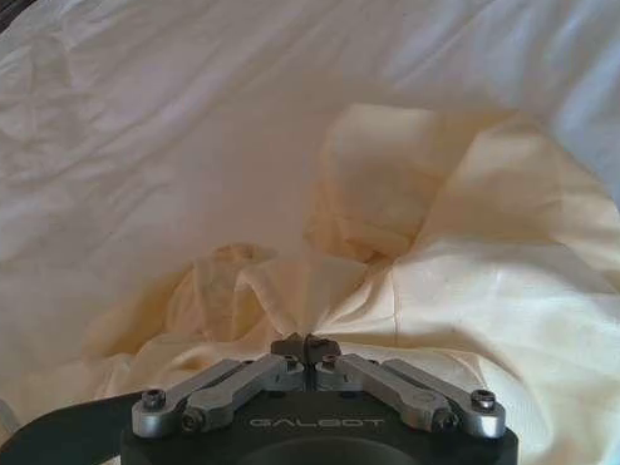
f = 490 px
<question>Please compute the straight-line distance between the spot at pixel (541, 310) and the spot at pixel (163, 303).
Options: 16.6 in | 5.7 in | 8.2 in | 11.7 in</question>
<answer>11.7 in</answer>
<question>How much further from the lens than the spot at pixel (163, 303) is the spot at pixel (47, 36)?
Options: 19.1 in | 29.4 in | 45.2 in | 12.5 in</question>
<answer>29.4 in</answer>
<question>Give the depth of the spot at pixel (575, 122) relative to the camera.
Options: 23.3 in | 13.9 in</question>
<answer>13.9 in</answer>
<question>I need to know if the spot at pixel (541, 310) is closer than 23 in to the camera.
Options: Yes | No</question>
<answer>Yes</answer>
